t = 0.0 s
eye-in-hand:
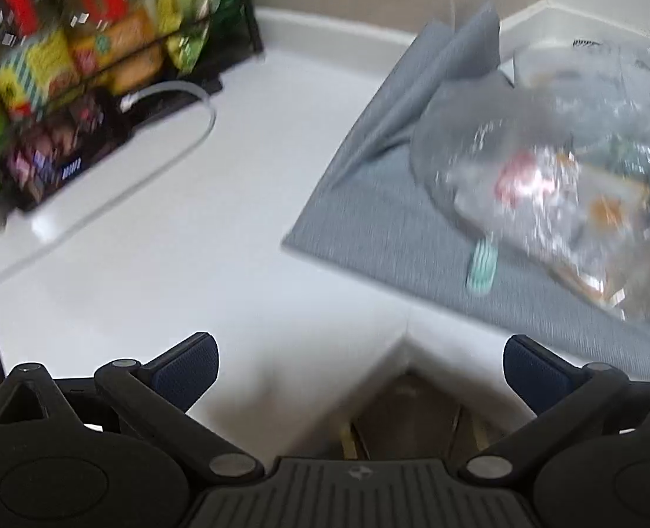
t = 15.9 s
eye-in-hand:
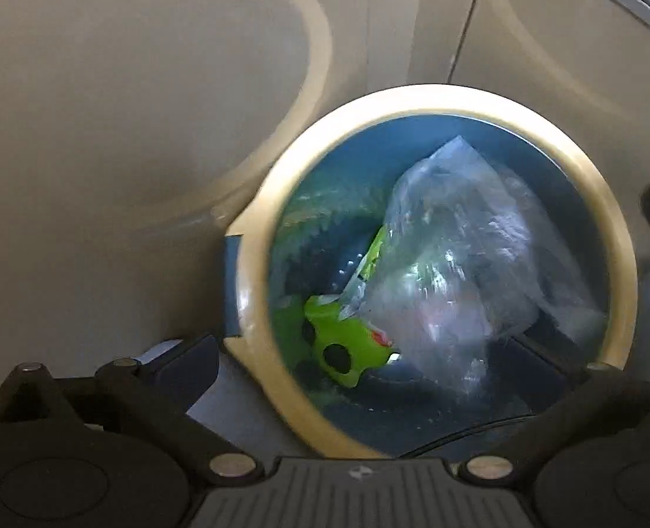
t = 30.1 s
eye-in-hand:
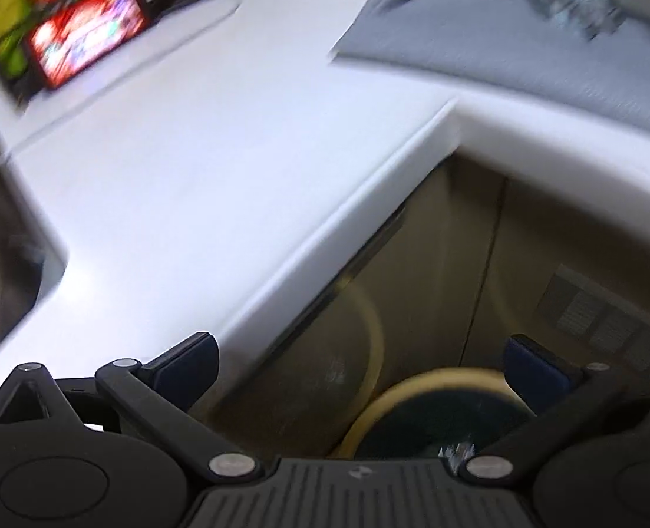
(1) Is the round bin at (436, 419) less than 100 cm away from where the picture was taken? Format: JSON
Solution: {"answer": true}
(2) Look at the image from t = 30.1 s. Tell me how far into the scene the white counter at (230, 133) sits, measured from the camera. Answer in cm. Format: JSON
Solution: {"answer_cm": 29.4}
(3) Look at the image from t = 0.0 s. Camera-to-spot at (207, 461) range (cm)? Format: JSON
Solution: {"answer_cm": 6.5}
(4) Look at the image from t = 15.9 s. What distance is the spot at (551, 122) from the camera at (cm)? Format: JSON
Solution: {"answer_cm": 34.2}
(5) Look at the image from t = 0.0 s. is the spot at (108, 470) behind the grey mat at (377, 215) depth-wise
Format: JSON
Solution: {"answer": false}
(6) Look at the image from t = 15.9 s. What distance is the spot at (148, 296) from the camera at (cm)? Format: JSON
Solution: {"answer_cm": 26.1}
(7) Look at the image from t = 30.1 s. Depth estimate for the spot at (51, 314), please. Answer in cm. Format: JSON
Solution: {"answer_cm": 22.7}
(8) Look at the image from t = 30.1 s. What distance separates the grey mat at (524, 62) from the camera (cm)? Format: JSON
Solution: {"answer_cm": 26.6}
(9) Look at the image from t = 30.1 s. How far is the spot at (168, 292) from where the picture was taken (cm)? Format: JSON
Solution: {"answer_cm": 22.4}
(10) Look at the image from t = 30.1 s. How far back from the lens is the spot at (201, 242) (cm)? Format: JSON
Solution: {"answer_cm": 23.9}
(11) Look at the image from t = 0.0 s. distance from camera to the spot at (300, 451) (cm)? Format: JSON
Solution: {"answer_cm": 22.4}
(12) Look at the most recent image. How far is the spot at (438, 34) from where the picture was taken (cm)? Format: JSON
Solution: {"answer_cm": 30.3}
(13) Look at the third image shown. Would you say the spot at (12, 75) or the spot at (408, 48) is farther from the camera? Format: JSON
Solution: {"answer": "spot at (12, 75)"}
